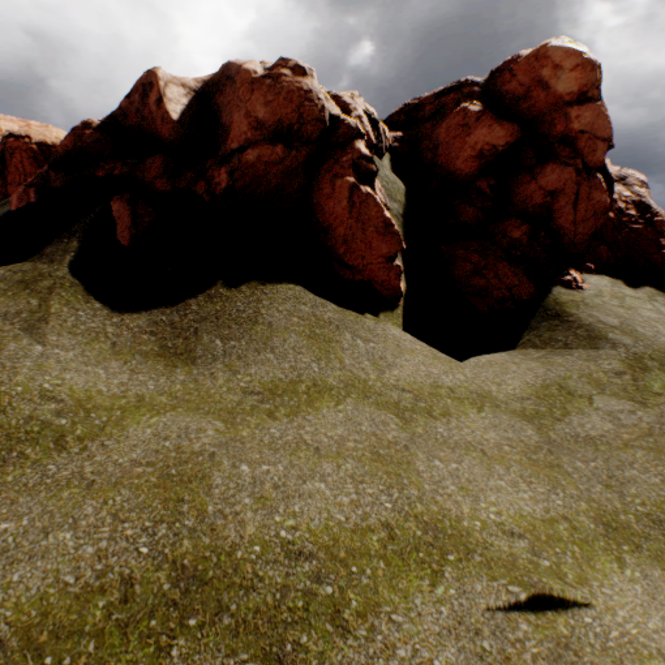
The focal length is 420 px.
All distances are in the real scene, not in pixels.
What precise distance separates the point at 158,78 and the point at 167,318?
692 centimetres

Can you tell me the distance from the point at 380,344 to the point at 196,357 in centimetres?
396

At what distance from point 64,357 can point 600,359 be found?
1212 cm

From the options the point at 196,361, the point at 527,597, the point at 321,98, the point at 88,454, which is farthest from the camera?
the point at 321,98

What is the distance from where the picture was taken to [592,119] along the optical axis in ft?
47.7

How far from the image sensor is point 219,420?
6546 mm

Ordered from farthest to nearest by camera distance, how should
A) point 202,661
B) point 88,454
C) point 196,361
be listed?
point 196,361, point 88,454, point 202,661

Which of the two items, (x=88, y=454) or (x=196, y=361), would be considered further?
(x=196, y=361)

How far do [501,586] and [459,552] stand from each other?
544 mm

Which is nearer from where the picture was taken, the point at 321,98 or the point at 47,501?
the point at 47,501

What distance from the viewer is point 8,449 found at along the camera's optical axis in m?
5.68

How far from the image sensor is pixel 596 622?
507 centimetres

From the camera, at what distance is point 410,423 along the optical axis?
752 centimetres

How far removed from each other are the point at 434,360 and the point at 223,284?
5.17 meters

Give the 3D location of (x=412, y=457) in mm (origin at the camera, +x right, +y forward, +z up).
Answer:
(1257, 6656, -1951)

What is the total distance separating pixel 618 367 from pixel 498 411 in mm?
4270

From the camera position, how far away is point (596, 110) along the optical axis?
14.5 metres

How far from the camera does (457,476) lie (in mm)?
6590

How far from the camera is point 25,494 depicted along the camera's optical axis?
5.14 m

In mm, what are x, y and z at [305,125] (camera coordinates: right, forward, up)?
(-673, 10233, 5159)

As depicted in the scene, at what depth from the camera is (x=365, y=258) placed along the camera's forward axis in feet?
35.9

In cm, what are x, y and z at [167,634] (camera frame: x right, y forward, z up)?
(-160, 411, -292)

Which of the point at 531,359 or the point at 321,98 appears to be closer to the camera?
the point at 321,98
